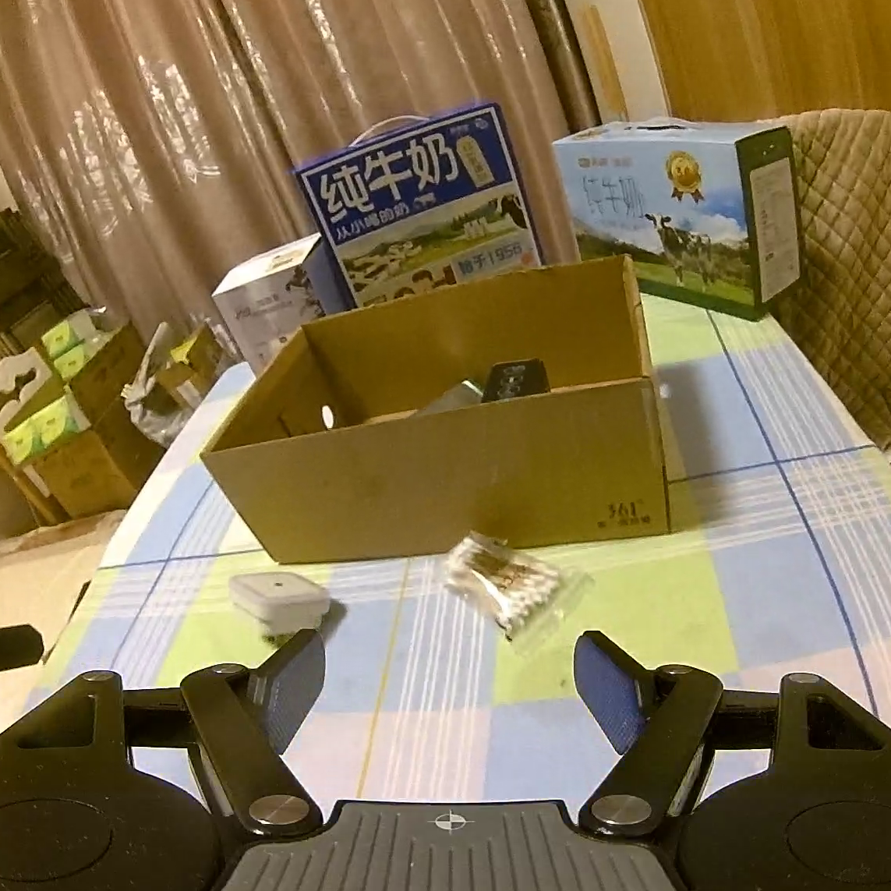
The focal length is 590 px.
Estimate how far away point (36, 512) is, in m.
1.37
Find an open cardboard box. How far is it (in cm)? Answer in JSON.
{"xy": [451, 470], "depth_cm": 38.0}
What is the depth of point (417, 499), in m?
0.40
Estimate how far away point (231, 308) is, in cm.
63.1
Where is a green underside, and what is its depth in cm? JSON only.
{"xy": [280, 599], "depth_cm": 39.0}
